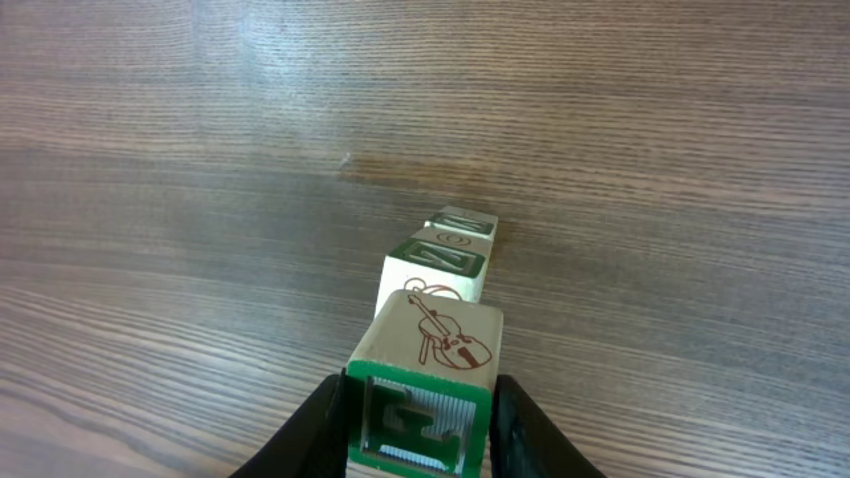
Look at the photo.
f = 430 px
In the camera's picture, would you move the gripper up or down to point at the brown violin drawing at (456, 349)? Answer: Up.
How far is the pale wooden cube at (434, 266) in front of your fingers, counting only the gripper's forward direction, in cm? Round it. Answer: 5 cm.
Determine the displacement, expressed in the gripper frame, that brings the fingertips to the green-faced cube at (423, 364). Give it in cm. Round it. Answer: Right: 0 cm, then up: 1 cm, then back: 0 cm.
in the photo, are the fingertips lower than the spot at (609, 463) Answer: No.
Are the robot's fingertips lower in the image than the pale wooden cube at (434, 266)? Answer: Yes.
